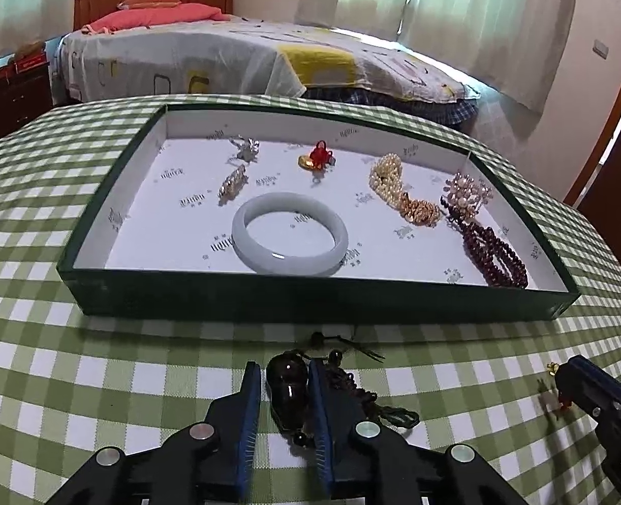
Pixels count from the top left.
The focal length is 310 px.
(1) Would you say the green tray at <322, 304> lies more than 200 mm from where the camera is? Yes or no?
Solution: No.
